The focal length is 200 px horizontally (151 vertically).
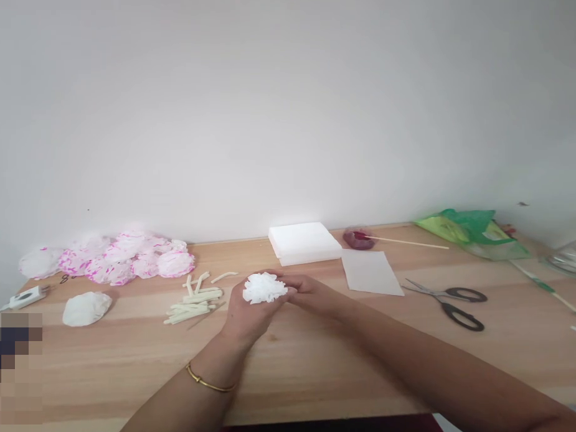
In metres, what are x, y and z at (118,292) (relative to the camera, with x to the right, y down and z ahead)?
(-0.381, 0.238, 0.367)

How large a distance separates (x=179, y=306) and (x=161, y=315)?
1.67 inches

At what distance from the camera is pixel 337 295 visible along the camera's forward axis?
0.331 m

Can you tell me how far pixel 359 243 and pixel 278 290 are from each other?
317 mm

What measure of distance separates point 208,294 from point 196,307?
3.6cm

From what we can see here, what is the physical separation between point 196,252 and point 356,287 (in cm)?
36.7

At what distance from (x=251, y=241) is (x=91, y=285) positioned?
0.431 metres

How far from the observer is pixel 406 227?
24.72 inches

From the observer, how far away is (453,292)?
469 millimetres

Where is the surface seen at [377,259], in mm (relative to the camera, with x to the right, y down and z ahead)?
(190, 129, 525)

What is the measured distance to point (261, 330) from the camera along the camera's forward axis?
266 mm

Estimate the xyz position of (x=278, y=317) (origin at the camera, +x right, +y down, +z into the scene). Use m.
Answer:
(-0.020, 0.249, 0.377)

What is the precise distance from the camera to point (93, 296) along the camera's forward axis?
1.002 ft

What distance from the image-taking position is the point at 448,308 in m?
0.442

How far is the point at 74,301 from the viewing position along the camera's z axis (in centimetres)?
28.8

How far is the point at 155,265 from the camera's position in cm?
39.5

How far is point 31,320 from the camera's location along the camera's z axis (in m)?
0.291

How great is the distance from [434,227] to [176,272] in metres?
0.639
